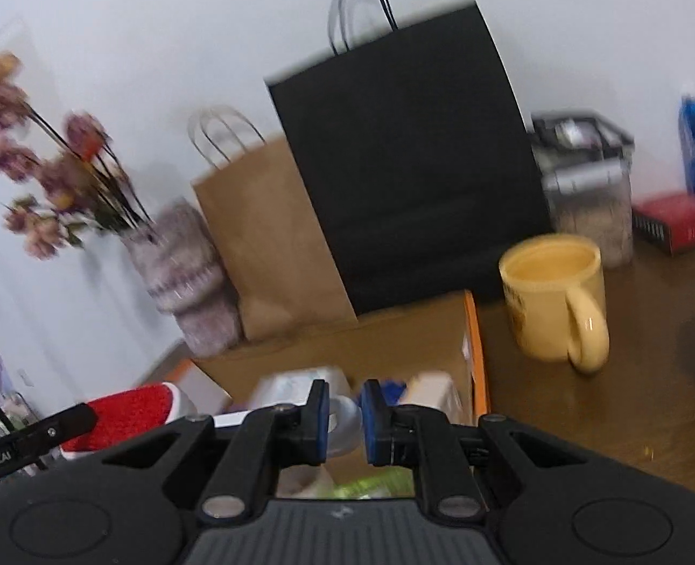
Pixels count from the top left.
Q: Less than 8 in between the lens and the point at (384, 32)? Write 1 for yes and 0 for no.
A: 0
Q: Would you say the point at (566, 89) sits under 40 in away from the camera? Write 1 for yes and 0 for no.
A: 1
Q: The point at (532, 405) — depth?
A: 11.2 in
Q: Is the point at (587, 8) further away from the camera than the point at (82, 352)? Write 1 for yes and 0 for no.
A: 0
